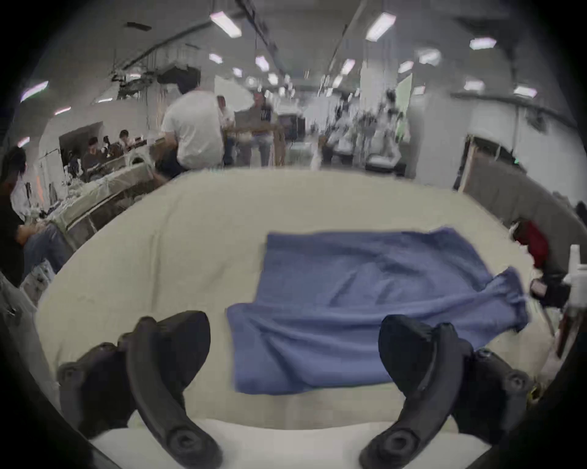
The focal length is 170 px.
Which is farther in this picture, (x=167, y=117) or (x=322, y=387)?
(x=167, y=117)

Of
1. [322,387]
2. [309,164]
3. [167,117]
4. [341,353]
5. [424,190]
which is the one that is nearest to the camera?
[322,387]

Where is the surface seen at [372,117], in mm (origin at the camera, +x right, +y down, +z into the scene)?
(1211, -1806, 2103)

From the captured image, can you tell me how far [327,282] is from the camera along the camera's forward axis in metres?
0.29

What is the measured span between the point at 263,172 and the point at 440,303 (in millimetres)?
920

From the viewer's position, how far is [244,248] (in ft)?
1.20

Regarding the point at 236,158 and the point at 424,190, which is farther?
the point at 236,158

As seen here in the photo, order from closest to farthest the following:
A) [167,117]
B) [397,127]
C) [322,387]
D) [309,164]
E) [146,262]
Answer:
[322,387] < [146,262] < [167,117] < [397,127] < [309,164]

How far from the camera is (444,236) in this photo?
0.35 meters

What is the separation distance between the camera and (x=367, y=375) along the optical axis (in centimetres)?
15.8

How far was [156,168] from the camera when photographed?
1.14 metres

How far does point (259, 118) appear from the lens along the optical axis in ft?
5.54

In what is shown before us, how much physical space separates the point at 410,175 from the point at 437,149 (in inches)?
28.99

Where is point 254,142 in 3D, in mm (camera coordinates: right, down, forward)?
(-573, -1364, 2280)

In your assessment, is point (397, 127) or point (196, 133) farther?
point (397, 127)

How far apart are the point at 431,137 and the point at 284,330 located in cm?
349.0

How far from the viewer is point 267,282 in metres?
0.29

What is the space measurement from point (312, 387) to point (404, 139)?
381.5 cm

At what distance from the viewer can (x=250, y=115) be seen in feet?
5.46

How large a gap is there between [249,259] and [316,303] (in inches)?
6.27

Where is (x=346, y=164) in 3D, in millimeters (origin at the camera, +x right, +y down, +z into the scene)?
(1092, -1465, 3332)

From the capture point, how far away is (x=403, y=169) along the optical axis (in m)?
2.42

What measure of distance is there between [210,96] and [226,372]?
175.4 cm
